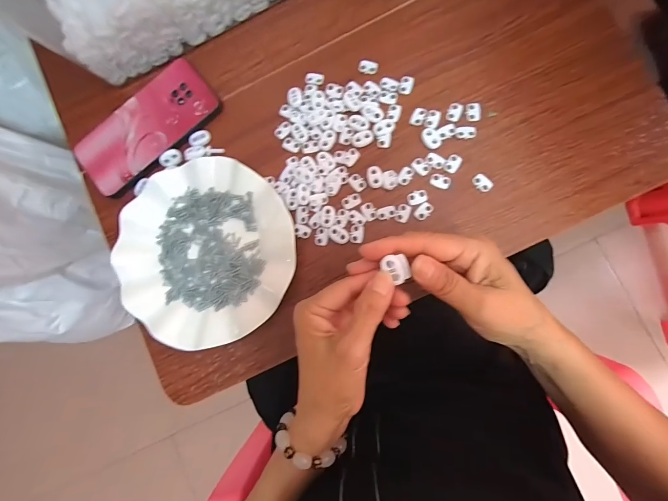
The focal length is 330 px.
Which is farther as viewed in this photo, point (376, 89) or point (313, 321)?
point (376, 89)

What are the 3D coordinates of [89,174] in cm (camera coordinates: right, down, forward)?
(-27.5, -8.5, 37.1)

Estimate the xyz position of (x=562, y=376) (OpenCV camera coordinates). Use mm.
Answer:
(174, 96, 250)

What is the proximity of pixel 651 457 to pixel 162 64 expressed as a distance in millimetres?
577

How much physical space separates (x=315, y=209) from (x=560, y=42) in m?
0.309

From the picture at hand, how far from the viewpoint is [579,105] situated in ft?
1.099

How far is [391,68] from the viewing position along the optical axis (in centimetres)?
35.3

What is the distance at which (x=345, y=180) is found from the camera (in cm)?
34.5

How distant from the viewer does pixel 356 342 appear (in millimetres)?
224

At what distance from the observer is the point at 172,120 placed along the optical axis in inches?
14.23

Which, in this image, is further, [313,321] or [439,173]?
[439,173]

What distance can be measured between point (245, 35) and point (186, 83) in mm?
90

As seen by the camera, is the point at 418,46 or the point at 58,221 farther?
the point at 58,221

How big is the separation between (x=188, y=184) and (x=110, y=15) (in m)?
0.167

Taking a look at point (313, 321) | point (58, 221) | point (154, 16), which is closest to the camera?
point (313, 321)

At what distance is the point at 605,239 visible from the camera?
79.7cm

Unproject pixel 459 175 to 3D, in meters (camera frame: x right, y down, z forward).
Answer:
(0.128, -0.076, 0.335)

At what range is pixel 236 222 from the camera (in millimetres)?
350

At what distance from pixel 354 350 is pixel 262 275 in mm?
149

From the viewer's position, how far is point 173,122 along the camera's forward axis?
0.362 m

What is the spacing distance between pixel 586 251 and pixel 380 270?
818mm

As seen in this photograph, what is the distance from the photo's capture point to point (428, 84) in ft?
1.144

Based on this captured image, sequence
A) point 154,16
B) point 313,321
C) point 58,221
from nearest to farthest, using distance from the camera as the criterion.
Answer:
point 313,321
point 154,16
point 58,221
